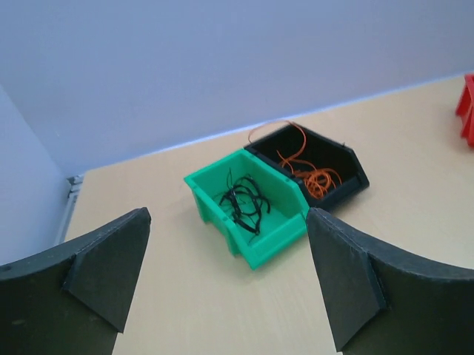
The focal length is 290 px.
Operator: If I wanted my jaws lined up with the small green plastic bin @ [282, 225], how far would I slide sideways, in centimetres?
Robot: That's 6.7 centimetres to the right.
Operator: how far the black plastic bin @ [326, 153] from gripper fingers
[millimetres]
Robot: Something like 402 millimetres.
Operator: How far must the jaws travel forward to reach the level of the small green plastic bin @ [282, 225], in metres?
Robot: 0.125 metres forward.
